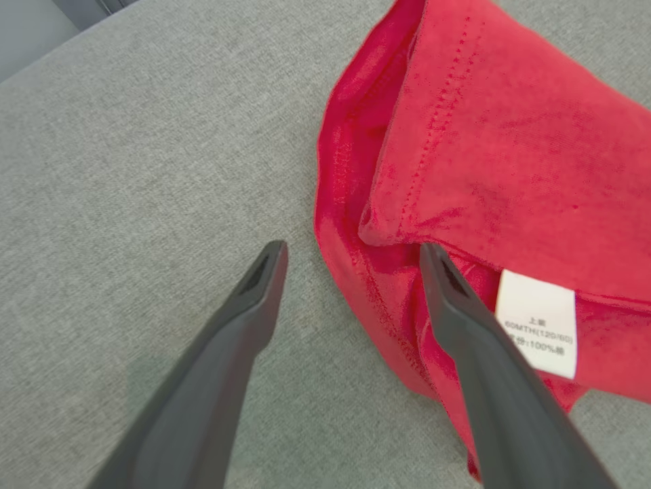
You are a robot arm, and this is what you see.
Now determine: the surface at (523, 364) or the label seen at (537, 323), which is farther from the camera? The label seen at (537, 323)
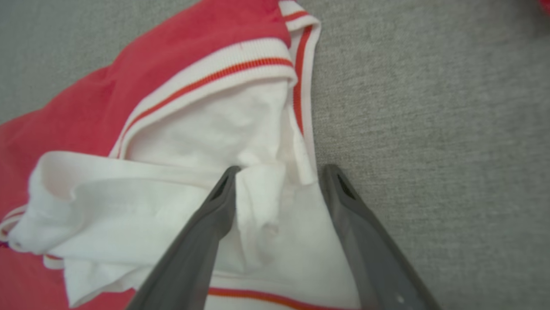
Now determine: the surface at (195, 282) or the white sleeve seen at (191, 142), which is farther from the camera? The white sleeve seen at (191, 142)
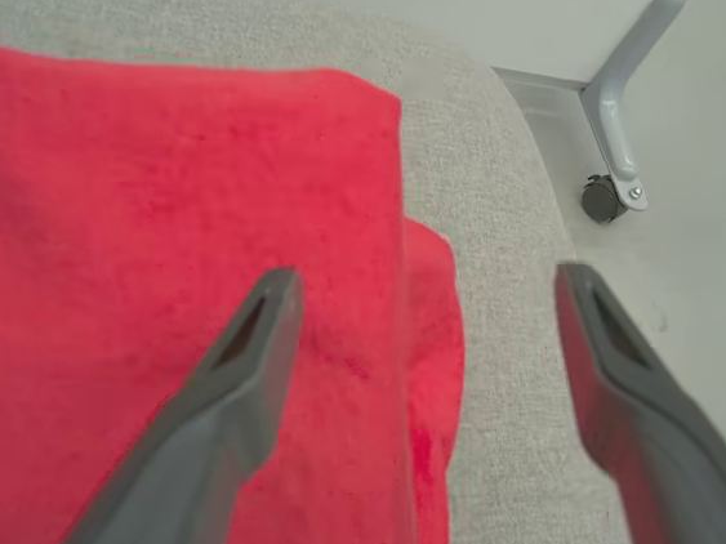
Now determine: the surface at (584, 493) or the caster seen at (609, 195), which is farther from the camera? The caster seen at (609, 195)
